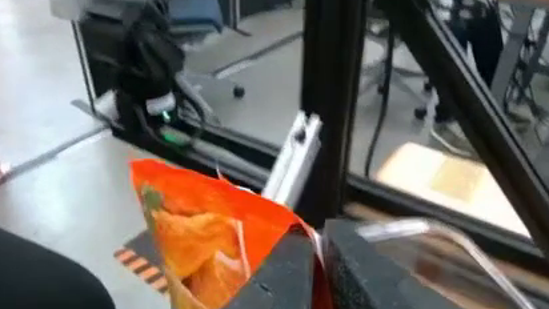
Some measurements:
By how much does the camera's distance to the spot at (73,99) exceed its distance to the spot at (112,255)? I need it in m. 1.06
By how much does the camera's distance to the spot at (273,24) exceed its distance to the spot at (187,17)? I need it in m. 1.54
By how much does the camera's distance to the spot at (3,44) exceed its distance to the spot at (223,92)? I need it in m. 0.77
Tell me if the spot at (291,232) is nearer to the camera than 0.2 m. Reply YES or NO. YES
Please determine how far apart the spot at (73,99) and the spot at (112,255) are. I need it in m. 1.39
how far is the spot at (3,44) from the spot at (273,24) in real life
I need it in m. 2.13
